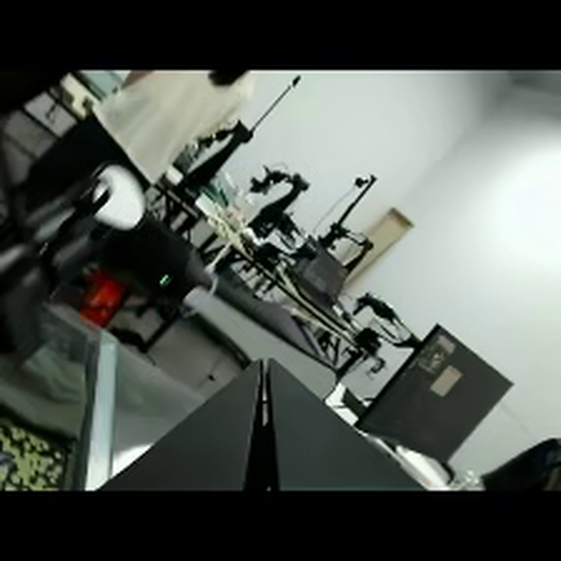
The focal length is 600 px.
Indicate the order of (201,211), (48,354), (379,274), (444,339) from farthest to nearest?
(379,274)
(201,211)
(444,339)
(48,354)

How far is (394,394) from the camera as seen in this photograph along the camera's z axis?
1611 millimetres

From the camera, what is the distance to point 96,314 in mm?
2621

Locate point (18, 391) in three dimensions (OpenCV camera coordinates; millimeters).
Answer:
(-341, 144, 845)

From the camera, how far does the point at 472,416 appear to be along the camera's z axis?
193.5cm

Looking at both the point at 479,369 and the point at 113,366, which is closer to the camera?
the point at 113,366

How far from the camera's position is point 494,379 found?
1876 millimetres

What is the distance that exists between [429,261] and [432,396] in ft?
8.084

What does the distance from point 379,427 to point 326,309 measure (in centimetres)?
141.8

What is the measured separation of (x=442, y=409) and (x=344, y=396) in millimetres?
440

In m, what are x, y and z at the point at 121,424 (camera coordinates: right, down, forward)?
(-0.238, 0.230, 1.024)

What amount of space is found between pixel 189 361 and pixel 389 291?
155.3 centimetres

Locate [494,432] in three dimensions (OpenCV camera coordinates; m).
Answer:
(1.218, 0.744, 3.141)

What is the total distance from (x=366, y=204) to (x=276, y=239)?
1902 mm

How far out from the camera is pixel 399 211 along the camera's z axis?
4.485 metres

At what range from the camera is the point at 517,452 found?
9.802ft

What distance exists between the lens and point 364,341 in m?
3.132

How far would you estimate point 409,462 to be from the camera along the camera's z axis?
6.835ft

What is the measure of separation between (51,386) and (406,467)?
1.452m

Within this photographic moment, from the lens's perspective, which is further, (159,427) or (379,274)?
(379,274)

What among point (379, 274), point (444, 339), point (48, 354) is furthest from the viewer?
point (379, 274)

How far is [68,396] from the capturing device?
0.915m

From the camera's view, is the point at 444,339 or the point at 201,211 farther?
the point at 201,211
